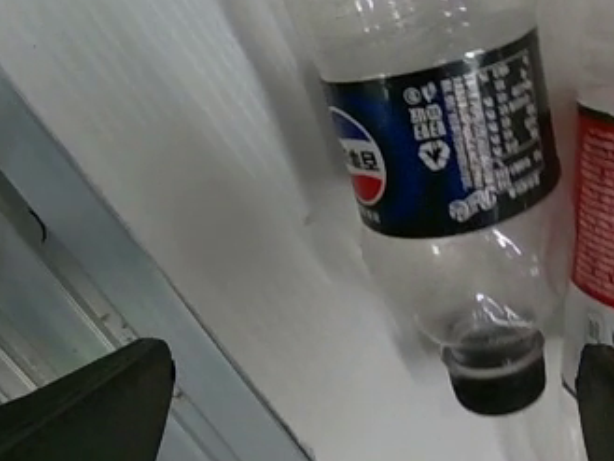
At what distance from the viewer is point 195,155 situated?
0.221 meters

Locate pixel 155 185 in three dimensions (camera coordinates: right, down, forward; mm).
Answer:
(-44, -13, 223)

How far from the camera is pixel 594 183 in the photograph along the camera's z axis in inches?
7.60

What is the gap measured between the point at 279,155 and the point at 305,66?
0.089 feet

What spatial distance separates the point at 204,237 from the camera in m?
0.229

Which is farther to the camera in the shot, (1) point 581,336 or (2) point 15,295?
(2) point 15,295

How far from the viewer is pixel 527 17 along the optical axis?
6.60 inches

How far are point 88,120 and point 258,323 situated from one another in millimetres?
80

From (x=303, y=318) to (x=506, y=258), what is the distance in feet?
0.269

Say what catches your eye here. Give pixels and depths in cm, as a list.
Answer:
- dark-labelled bottle (439, 139): 16.9 cm

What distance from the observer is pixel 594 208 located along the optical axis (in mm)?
194

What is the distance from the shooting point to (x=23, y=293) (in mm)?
231

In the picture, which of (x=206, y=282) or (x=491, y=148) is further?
(x=206, y=282)

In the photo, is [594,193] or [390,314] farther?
[390,314]

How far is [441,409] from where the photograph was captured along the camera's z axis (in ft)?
0.842

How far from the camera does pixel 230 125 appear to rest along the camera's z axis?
219mm

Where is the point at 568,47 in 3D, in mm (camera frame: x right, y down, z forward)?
(80, -56, 219)

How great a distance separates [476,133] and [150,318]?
123mm
